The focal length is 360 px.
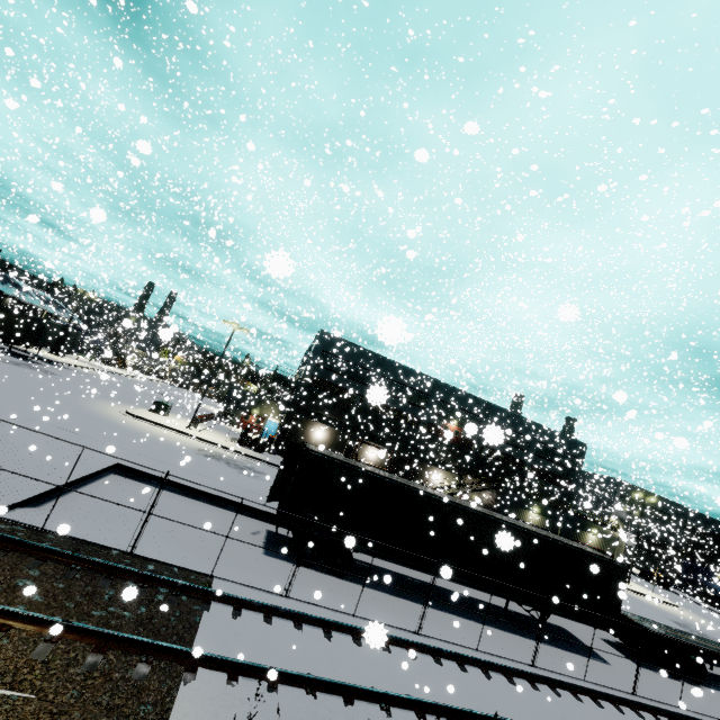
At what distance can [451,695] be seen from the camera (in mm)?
8117

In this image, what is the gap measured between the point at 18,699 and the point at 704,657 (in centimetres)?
2705

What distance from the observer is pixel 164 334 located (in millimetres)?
4973

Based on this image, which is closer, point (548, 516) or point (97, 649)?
point (97, 649)

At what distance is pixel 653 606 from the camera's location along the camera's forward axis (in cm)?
3306

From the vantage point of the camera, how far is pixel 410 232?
18.3 feet

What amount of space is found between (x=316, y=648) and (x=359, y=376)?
3703 centimetres

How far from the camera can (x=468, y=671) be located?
30.9 ft

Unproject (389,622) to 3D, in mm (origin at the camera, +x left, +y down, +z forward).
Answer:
(-892, 7861, 10773)

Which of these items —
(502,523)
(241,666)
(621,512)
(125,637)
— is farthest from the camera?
(621,512)

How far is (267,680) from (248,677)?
13.7 inches

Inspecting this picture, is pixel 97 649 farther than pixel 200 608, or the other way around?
pixel 200 608

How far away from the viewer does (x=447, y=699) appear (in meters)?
7.95

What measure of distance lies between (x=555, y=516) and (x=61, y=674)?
45098mm

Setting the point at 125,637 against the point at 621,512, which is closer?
the point at 125,637

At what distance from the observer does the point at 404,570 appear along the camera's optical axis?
1709 cm

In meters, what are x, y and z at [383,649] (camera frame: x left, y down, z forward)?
(-0.57, 7.14, 8.87)

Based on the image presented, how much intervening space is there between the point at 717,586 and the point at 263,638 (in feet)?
283

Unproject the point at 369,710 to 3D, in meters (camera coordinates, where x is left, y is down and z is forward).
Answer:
(-0.18, 6.51, 6.69)

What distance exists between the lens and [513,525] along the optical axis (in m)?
15.1

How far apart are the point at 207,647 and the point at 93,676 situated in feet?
6.13

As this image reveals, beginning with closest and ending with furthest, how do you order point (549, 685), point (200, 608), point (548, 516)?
point (200, 608) → point (549, 685) → point (548, 516)

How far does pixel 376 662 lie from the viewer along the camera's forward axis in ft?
27.3
